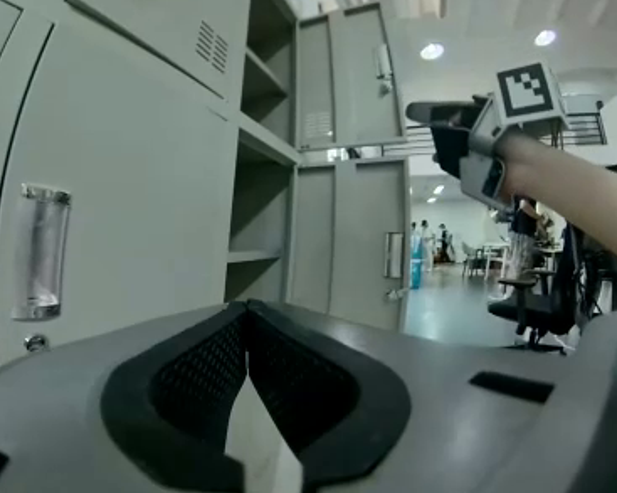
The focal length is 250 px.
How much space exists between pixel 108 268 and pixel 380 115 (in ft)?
1.925

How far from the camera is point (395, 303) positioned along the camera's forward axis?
52.9 cm

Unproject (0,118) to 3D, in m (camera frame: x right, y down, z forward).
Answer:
(-0.215, -0.077, 0.080)

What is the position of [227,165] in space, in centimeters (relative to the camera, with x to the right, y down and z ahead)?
(-11.5, -11.6, 34.4)

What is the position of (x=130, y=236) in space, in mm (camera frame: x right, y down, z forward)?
(-170, -2, 210)

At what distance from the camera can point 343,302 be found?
1.840 feet

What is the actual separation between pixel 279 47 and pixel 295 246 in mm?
594

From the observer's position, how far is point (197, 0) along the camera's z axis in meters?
0.223

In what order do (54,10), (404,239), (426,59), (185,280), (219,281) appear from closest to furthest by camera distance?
(54,10) < (185,280) < (219,281) < (404,239) < (426,59)

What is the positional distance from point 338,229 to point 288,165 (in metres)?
0.190

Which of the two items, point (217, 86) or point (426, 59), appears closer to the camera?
point (217, 86)

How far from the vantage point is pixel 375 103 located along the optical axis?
0.537 metres

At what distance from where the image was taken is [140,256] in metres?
0.225

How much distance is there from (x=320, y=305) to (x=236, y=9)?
0.619 meters

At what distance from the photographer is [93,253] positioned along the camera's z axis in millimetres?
176

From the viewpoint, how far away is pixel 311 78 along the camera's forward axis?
578mm

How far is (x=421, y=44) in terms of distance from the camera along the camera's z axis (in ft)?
14.116

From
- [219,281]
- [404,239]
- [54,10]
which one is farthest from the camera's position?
[404,239]

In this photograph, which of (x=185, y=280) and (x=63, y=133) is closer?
(x=63, y=133)

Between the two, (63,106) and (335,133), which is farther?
(335,133)

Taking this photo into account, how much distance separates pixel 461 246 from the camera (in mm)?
5453

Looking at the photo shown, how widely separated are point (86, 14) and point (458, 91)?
6.586 metres

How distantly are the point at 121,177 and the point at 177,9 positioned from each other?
0.236 m
